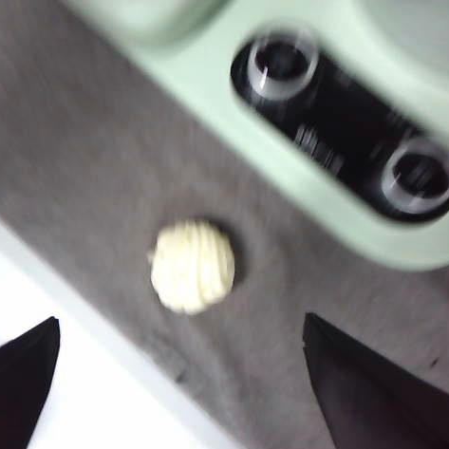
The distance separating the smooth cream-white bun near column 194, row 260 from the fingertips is 133 millimeters.
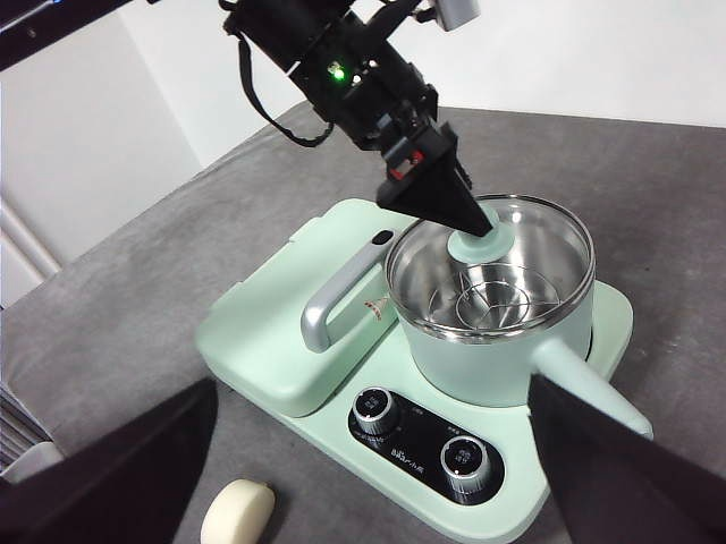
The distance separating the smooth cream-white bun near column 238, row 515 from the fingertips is 341 millimeters.
